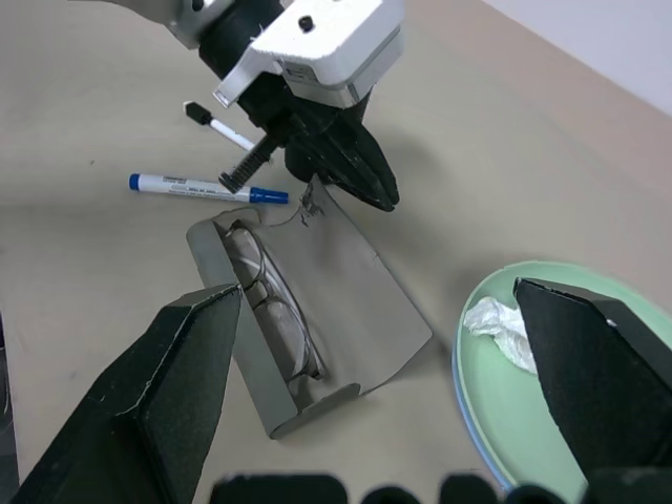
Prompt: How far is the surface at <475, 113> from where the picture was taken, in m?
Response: It's 0.476 metres away.

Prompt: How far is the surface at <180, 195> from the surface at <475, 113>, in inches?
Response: About 13.4 inches.

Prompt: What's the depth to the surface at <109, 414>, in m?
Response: About 0.058 metres.

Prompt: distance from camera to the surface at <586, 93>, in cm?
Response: Estimated at 55.9 centimetres.

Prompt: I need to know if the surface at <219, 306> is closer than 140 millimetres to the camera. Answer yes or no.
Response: Yes.

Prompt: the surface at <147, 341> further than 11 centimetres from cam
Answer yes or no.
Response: No.

